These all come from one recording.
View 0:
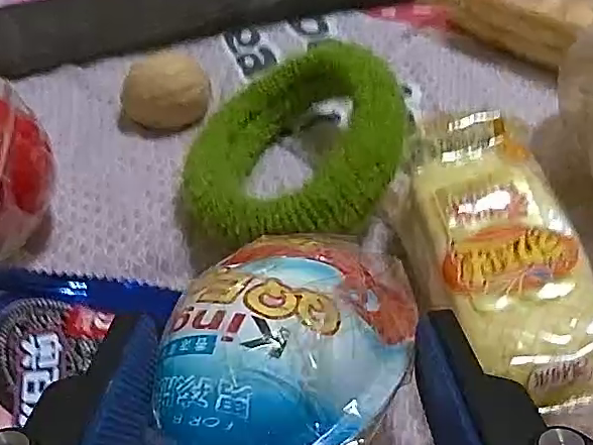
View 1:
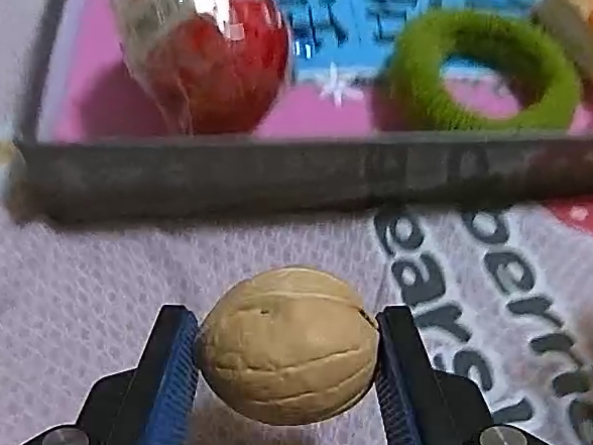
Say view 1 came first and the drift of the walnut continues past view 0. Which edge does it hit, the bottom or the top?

The top

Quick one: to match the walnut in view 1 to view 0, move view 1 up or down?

Up

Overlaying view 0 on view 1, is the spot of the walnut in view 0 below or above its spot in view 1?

Above

